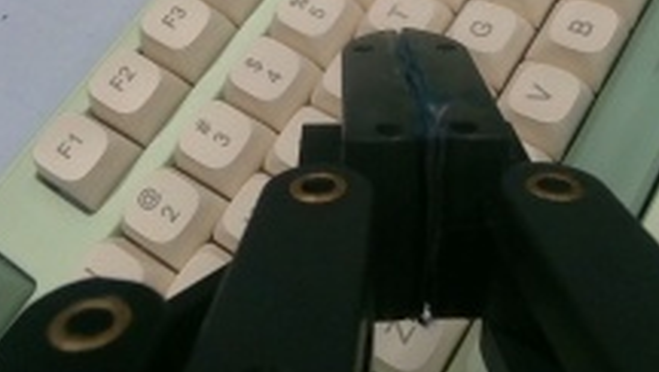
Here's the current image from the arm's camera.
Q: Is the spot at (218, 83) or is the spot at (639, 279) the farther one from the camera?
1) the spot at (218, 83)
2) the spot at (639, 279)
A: 1
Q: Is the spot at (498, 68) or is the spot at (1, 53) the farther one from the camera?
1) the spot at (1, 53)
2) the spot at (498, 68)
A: 1
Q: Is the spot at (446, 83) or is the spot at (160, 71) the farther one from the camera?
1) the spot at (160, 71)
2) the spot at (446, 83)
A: 1
